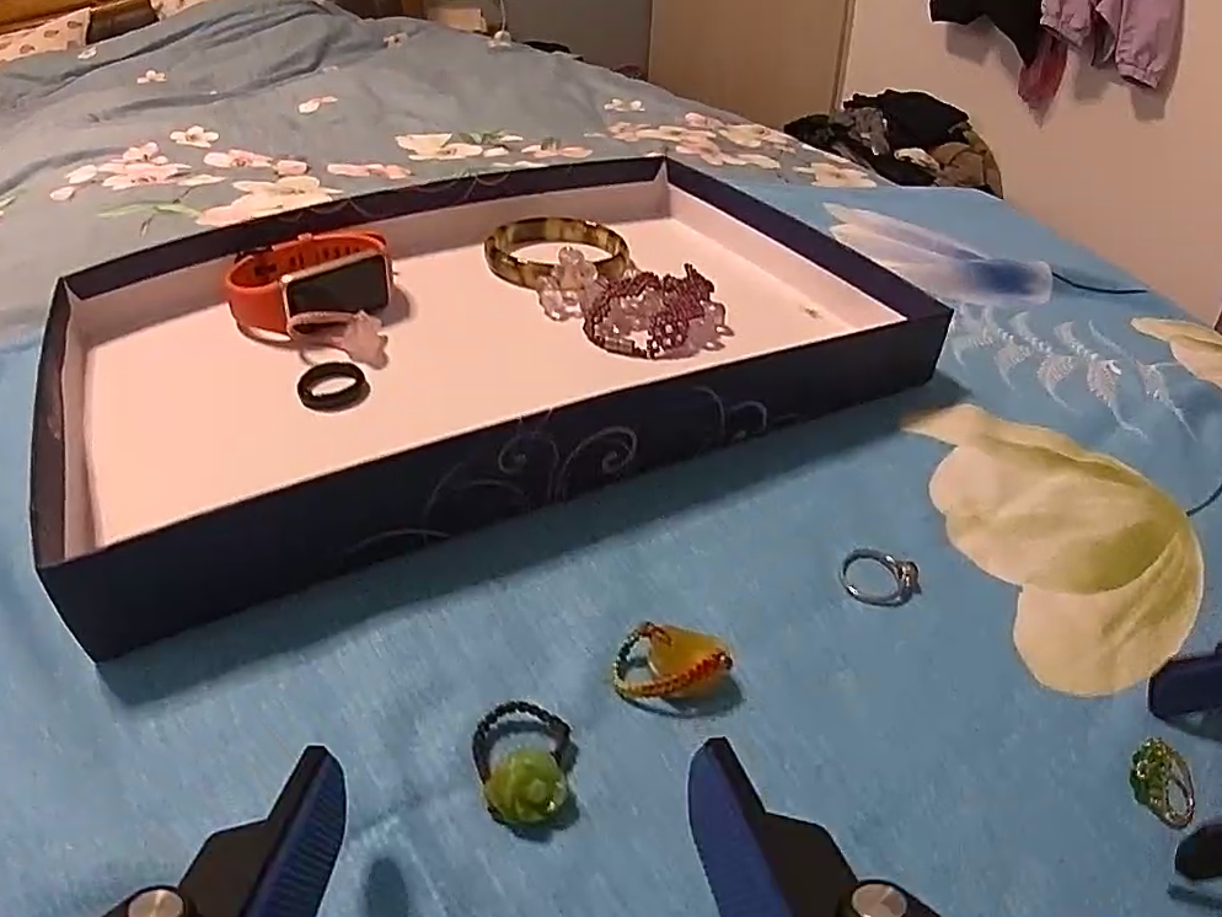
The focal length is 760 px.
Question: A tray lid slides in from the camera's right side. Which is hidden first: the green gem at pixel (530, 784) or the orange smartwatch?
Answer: the green gem

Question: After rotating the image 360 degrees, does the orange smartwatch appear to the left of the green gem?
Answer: yes

